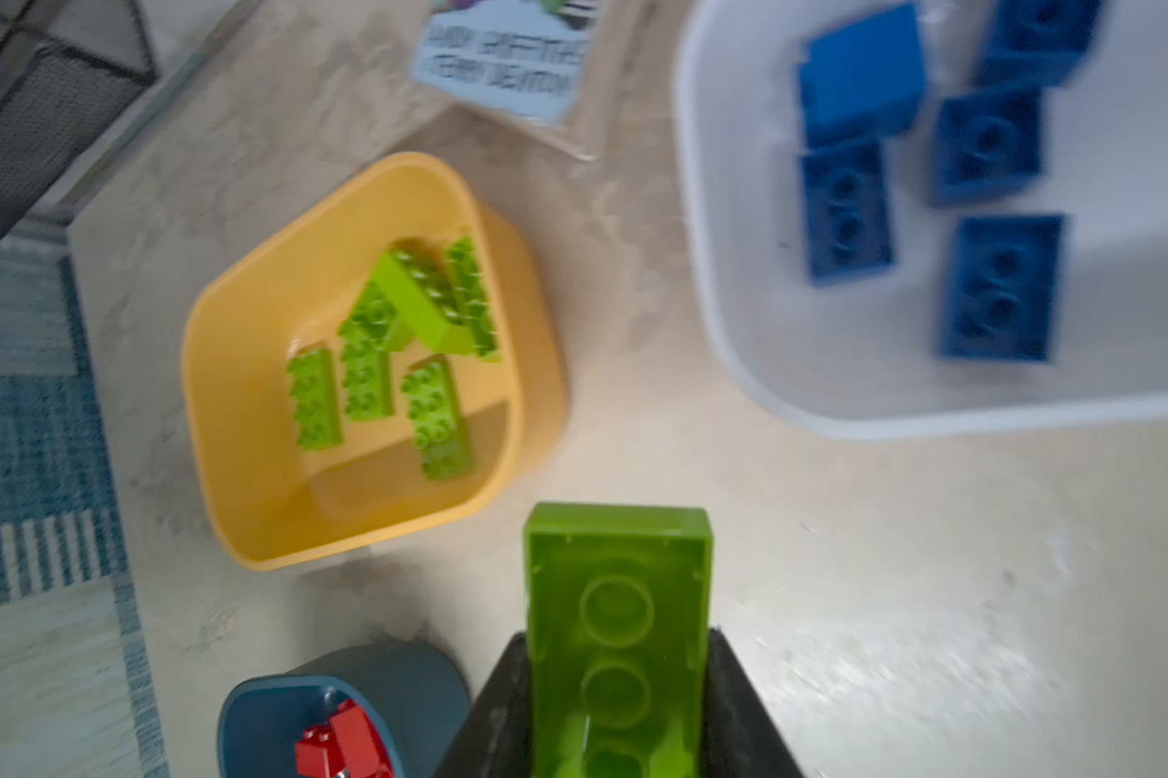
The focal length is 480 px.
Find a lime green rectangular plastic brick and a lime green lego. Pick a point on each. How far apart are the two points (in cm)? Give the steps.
Lime green rectangular plastic brick: at (617, 563), depth ≈ 7.8 cm
Lime green lego: at (428, 386), depth ≈ 29.5 cm
Difference in the image plane ≈ 12.0 cm
Depth difference = 29.5 − 7.8 = 21.7 cm
Distance = √(difference in the image plane² + depth difference²) = √(12.0² + 21.7²) = 24.8 cm
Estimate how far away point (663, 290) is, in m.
0.25
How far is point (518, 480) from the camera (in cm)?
28.9
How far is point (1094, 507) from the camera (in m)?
0.18
